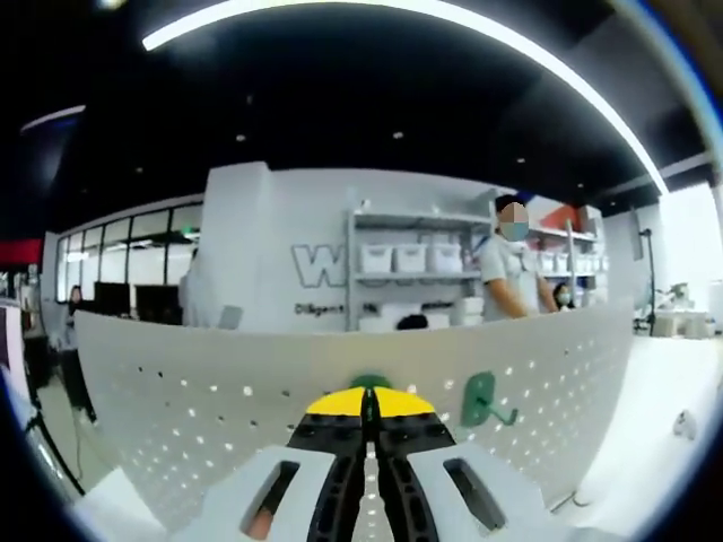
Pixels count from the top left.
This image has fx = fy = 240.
What is the distance between the camera and the white perforated mounting plate at pixel (x=203, y=412)? Use a full sentence.
Answer:
The white perforated mounting plate at pixel (x=203, y=412) is at a depth of 11.9 cm.
Depth reading at pixel (x=247, y=239)? Use a full sentence.
Answer:
Looking through the camera, pixel (x=247, y=239) is about 230.4 cm away.
how far away is the white perforated mounting plate at pixel (x=203, y=412) from the person at pixel (x=506, y=277)
Use a full sentence.
Answer:
In the real scene, the person at pixel (x=506, y=277) and the white perforated mounting plate at pixel (x=203, y=412) are separated by 140.7 cm, point to point.
Can you see whether pixel (x=271, y=294) or the person at pixel (x=506, y=277) is farther from the camera? Use a full sentence.
Answer:
Measured from the camera, the farther of pixel (x=271, y=294) and the person at pixel (x=506, y=277) is pixel (x=271, y=294).
What's the depth of pixel (x=275, y=321) in this frame? Use a full sentence.
Answer:
Seen from the camera, pixel (x=275, y=321) lies at a depth of 248.3 cm.
Pixel (x=332, y=361) or pixel (x=506, y=238), farther from camera? Use a full sentence.
Answer:
Comparing pixel (x=506, y=238) and pixel (x=332, y=361), the more distant object is pixel (x=506, y=238).
What's the depth of pixel (x=433, y=342) in this frame? Use a full sentence.
Answer:
Pixel (x=433, y=342) has a depth from the camera of 13.8 cm.
Say the depth of pixel (x=203, y=416). Use a full sentence.
Answer:
From where the picture was taken, pixel (x=203, y=416) is about 11.9 cm away.
